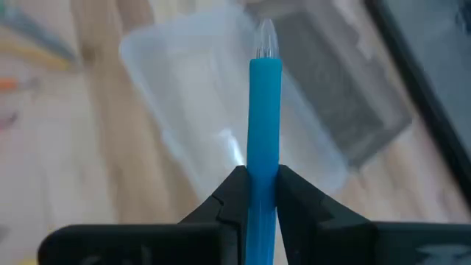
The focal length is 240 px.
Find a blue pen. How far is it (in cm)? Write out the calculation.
Pixel: (266, 65)
Endpoints: (247, 141), (278, 142)
Size in the image = √((278 − 247)² + (142 − 141)²) = 31 px
Physical size ≈ 1.2 cm
Distance from the camera = focal length × physical size ÷ size in the image = 240 × 1.2 ÷ 31 = 9.3 cm
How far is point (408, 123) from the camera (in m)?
0.30
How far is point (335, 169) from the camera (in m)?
0.27
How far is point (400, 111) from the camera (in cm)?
29.3
